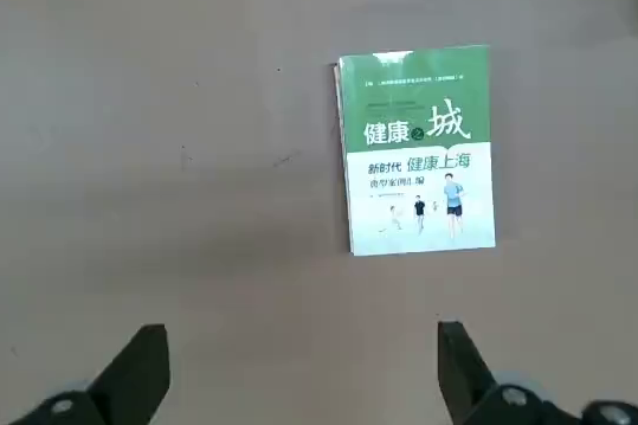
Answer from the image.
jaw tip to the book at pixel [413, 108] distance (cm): 41.4
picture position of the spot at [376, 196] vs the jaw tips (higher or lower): higher
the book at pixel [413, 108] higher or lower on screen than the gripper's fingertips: higher
